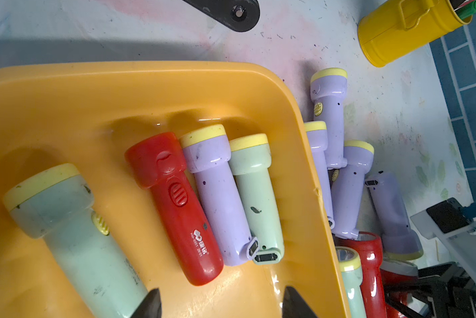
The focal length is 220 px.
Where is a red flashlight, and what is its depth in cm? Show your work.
Pixel: (156, 157)
Opposite edges: (146, 139), (214, 278)
Apparent size = sqrt((214 - 146)^2 + (278 - 139)^2) = 155 px
Real size ≈ 11.8 cm
Distance = focal length * real size / apparent size = 220 * 11.8 / 155 = 16.7 cm
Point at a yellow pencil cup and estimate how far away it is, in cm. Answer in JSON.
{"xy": [415, 17], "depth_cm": 32.9}
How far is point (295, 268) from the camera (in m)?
0.244
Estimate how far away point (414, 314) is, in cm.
27.9
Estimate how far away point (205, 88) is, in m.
0.198
